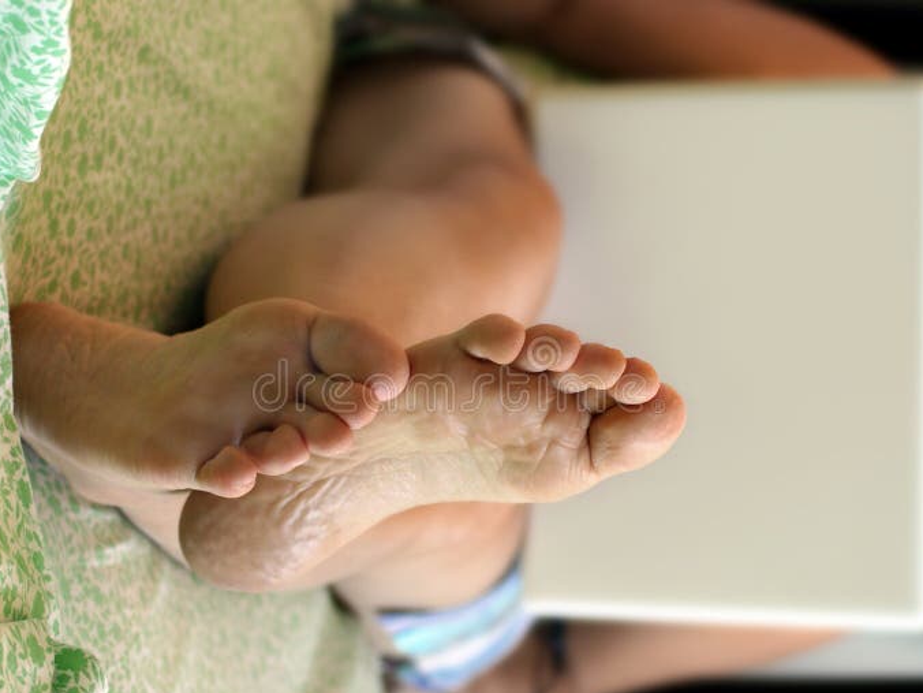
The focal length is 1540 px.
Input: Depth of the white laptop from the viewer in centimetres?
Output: 90.0 cm
